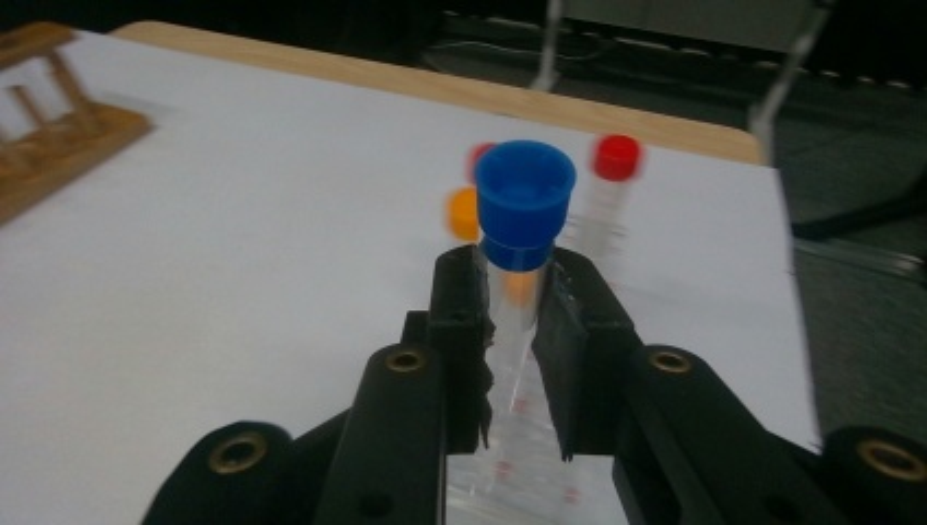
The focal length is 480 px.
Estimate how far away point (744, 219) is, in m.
0.36
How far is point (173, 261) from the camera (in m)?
0.32
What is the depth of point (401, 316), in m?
0.29
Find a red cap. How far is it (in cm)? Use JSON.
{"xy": [615, 158], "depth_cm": 19.2}
